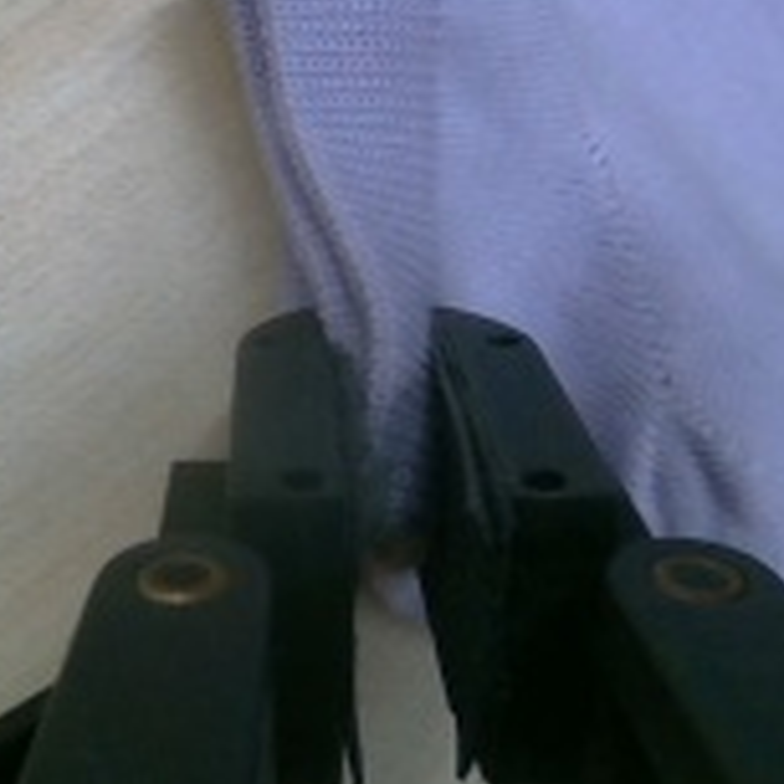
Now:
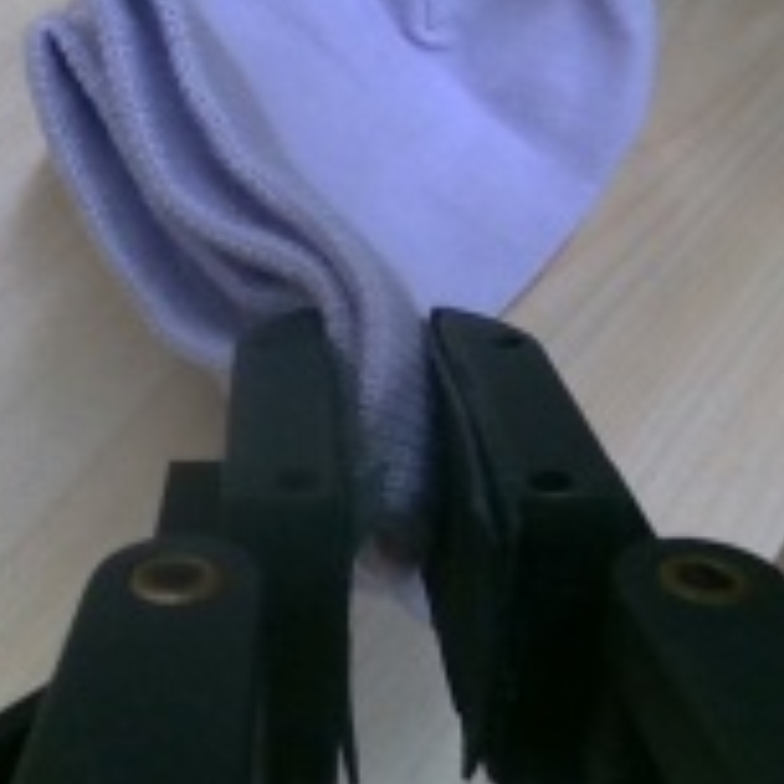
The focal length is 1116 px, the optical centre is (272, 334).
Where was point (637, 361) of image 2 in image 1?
out of view
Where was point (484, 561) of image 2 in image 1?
on the gripper
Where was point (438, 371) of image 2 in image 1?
on the gripper
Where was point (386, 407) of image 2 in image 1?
moved
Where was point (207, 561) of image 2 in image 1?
on the gripper
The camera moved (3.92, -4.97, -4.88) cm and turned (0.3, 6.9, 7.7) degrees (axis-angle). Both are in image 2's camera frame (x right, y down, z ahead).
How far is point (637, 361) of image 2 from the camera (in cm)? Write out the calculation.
In image 1: out of view, so can't triangulate
Depth ~ 21.4 cm
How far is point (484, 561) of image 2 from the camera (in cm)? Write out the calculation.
In image 1: it moves with the camera, so can't triangulate
Depth ~ 8.0 cm
